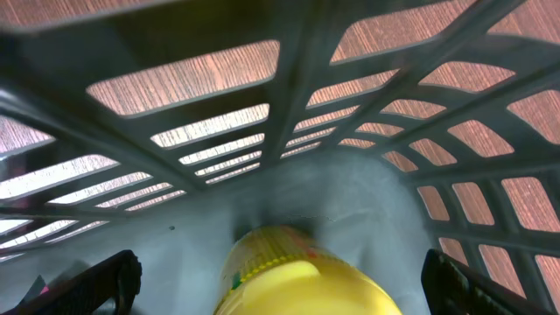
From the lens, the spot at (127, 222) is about 6.8 in away.
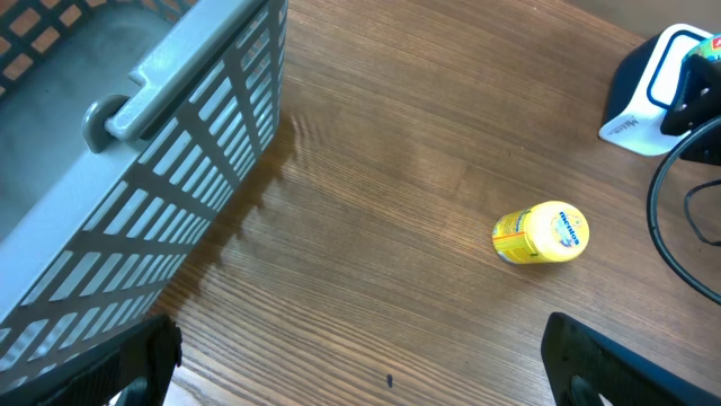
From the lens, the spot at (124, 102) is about 4.7 in away.
